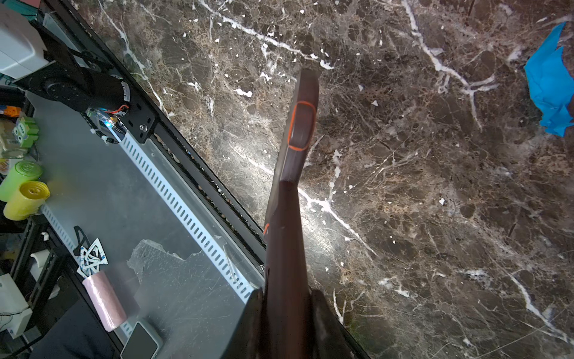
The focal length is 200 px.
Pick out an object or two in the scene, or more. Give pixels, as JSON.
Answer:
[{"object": "torn blue scrap", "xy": [549, 84]}]

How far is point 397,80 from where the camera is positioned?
26.2 centimetres

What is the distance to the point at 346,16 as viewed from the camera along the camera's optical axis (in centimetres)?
27.1

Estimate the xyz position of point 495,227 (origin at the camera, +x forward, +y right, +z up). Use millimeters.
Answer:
(249, 262, -47)

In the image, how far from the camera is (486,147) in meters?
0.24

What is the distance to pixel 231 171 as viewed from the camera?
362 mm

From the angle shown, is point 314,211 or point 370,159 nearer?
point 370,159

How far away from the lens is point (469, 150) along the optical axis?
24.8 centimetres

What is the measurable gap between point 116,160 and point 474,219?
0.65 metres

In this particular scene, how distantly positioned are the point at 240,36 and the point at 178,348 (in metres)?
0.62

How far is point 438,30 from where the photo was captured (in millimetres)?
242

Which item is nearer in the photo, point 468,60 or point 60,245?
point 468,60

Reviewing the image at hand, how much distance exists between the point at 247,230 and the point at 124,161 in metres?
0.32

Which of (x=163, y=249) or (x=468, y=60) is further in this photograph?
(x=163, y=249)

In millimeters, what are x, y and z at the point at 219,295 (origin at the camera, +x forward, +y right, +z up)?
(404, -131, -204)

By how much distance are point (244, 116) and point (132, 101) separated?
24.9 centimetres

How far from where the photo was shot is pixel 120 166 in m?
0.45

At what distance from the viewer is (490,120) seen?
238 millimetres
